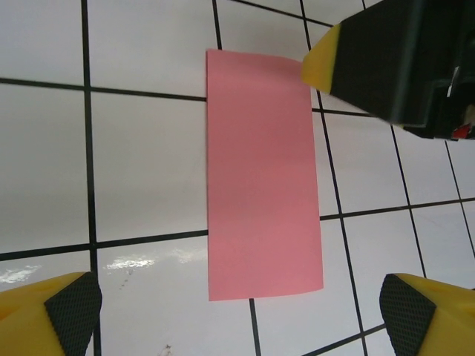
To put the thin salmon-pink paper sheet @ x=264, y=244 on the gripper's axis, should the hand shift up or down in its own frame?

down

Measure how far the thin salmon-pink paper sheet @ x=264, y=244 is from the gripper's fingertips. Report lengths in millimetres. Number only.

130

